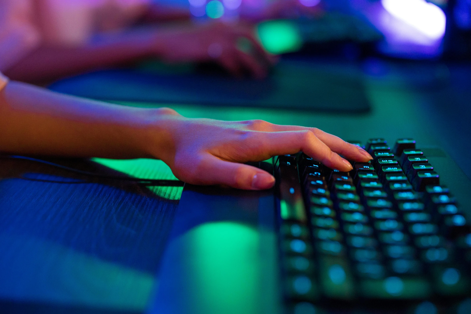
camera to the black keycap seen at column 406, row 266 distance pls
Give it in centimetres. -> 26.1 centimeters
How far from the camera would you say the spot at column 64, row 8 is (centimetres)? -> 70.7 centimeters
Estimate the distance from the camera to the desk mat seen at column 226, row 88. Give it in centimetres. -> 51.8 centimeters
